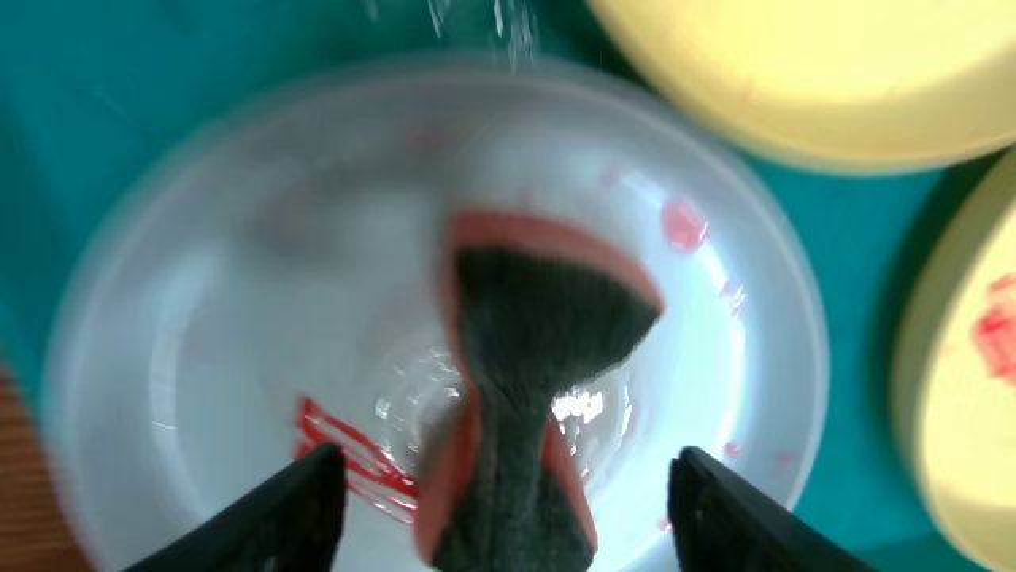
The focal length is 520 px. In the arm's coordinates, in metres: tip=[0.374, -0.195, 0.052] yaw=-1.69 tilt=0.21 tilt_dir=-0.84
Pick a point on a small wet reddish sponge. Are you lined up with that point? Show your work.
Small wet reddish sponge: pixel (551, 301)
Where the gripper would land: (489, 396)
Gap right in the picture ~ 0.013 m
Gap up in the picture ~ 0.024 m
Picture right, in the arm's axes = (cos(yaw), sin(yaw)) = (cos(-1.69), sin(-1.69)) = (-0.119, -0.993)
Picture up, in the arm's axes = (-sin(yaw), cos(yaw)) = (0.993, -0.119)
Move = gap right * picture right + gap up * picture up = 0.013 * (-0.119, -0.993) + 0.024 * (0.993, -0.119) = (0.022, -0.016) m
Goal = tip + move = (0.374, -0.195) + (0.022, -0.016) = (0.396, -0.211) m
Length of the move = sqrt(0.022**2 + (-0.016)**2) = 0.027 m
Lined up (within 0.02 m)? 0.027 >= 0.02, so no
